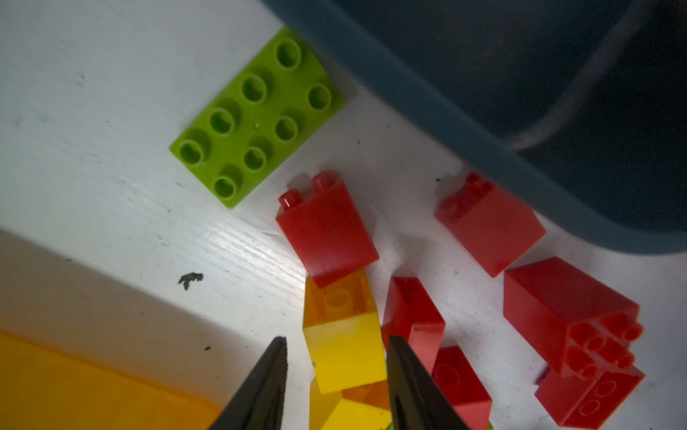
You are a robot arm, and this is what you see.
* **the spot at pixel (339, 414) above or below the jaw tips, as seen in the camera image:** Below.
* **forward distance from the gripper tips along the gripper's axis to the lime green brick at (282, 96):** 4 centimetres.
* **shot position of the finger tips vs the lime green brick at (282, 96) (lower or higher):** Lower.
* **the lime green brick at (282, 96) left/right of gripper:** Left.
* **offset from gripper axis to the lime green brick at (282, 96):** Left: 2 centimetres, then up: 8 centimetres.
